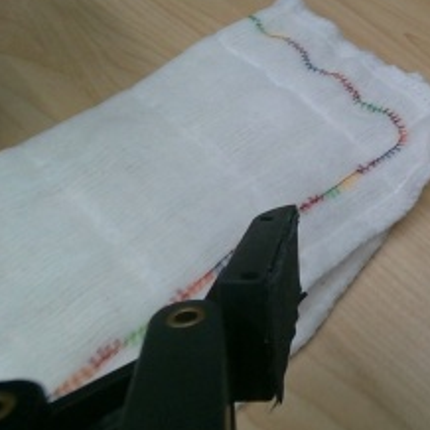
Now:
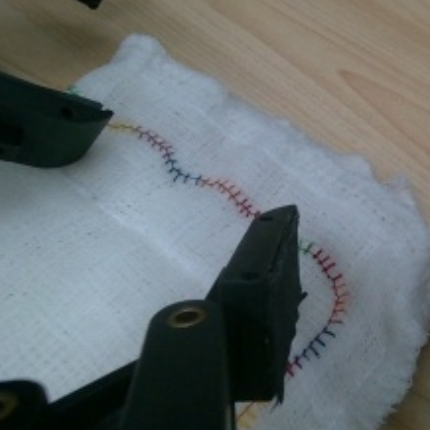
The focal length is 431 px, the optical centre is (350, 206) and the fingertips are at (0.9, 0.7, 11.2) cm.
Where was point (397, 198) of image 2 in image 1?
out of view
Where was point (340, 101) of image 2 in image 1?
[404, 49]
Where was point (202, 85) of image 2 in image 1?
[325, 23]
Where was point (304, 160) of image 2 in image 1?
[383, 70]
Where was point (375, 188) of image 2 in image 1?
[426, 87]
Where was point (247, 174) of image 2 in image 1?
[351, 70]
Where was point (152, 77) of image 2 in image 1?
[298, 16]
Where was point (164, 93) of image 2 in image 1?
[304, 24]
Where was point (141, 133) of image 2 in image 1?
[289, 41]
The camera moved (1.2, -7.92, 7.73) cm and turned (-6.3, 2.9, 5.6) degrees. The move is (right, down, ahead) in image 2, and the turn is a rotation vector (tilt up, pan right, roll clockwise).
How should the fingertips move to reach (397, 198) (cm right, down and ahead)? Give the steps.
In image 1: out of view, so can't triangulate
Depth ≈ 11.3 cm
Right of the camera = (x - centre x) × depth / focal length = (397 - 350) × 11.3 / 431 = 1.2 cm
Down from the camera = (y - centre y) × depth / focal length = (198 - 206) × 11.3 / 431 = -0.2 cm
From the fingertips = (right, down, depth) - fingertips = (1.2, -0.2, 11.3) - (0.9, 0.7, 11.2) = (0.3, -0.9, 0.1) cm
Between the fingers? yes
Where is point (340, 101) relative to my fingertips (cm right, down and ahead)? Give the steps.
In image 1: (404, 49)
Lens distortion: small
With the camera's turn undone = (404, 49) rotated by (6.3, -2.9, -5.6) degrees = (365, -10)
Parallax in y = -10 - 101 = -111 px
Pixels from centre = -10 - 206 = -216 px
Depth = (focal length × move down - pixels from centre × move ahead) / parallax = (431 × (-7.92) - (-216) × 7.73) / (-111) = (-3413.52 - (-1669.68)) / (-111) = -1743.84 / (-111) = 15.7 cm
Right of the camera = (x - centre x) × depth / focal length = (340 - 350) × 15.7 / 431 = -0.4 cm
Down from the camera = (y - centre y) × depth / focal length = (101 - 206) × 15.7 / 431 = -3.8 cm
From the fingertips = (right, down, depth) - fingertips = (-0.4, -3.8, 15.7) - (0.9, 0.7, 11.2) = (-1.3, -4.5, 4.5) cm
Between the fingers? no
